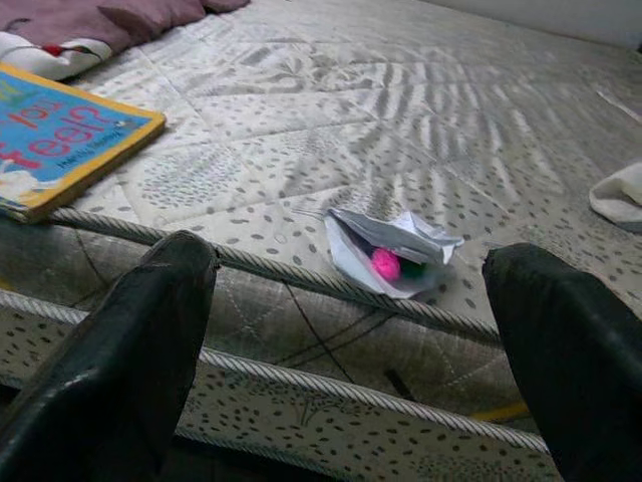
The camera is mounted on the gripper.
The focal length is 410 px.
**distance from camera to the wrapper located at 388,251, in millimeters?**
265 mm

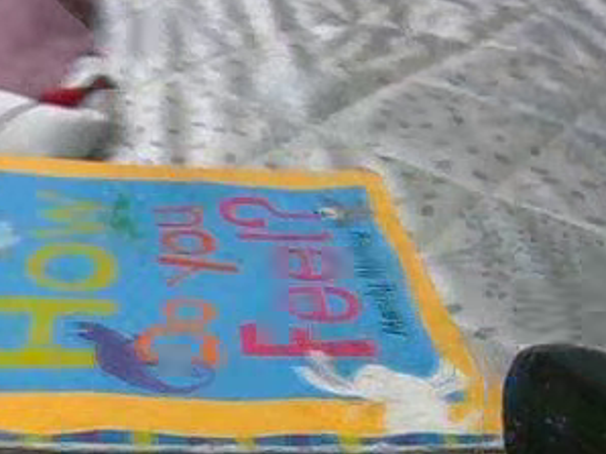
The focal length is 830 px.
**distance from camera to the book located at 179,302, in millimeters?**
277 mm

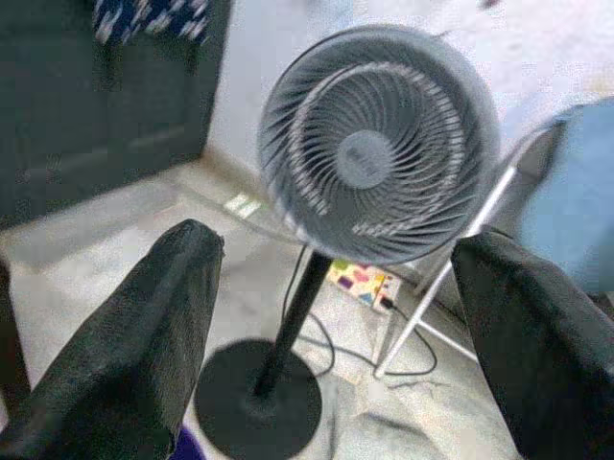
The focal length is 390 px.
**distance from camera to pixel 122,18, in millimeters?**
827 mm

